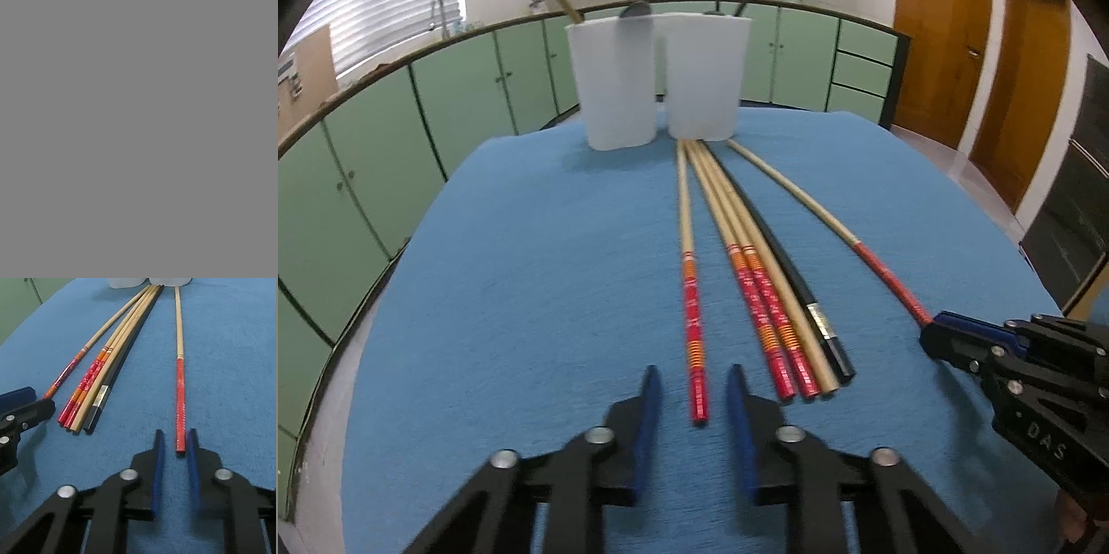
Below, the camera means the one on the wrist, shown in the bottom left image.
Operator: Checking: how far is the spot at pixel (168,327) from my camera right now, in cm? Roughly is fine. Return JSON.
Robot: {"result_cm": 19}
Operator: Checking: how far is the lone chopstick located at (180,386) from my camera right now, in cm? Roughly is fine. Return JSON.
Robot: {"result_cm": 14}
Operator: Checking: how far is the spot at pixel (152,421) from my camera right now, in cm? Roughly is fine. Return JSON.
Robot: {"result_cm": 14}
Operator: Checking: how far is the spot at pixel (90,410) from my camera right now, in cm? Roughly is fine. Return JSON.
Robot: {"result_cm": 15}
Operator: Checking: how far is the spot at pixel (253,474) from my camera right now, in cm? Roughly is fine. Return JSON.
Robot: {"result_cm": 10}
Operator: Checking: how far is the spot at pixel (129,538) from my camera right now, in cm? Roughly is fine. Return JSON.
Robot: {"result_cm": 10}
